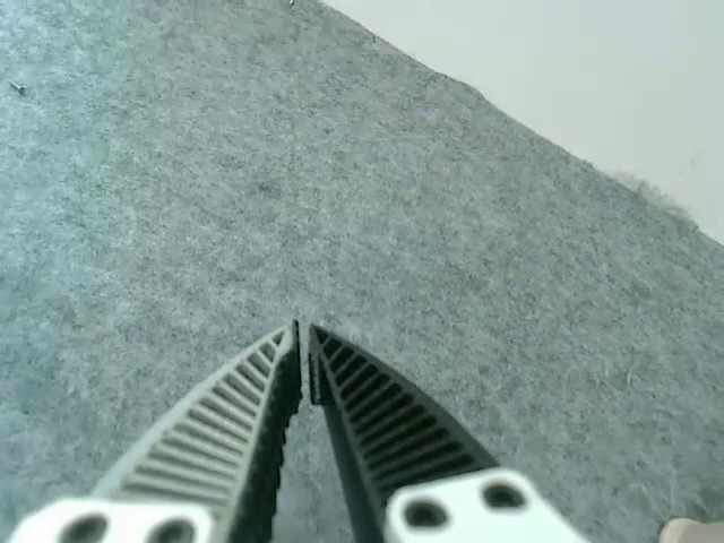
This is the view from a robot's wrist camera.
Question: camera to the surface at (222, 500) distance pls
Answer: 8.0 cm

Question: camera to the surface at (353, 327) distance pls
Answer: 24.4 cm

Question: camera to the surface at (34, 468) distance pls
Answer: 18.1 cm

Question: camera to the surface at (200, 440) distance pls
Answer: 9.1 cm

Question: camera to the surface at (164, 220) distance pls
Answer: 24.0 cm

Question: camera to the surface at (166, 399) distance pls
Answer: 20.5 cm

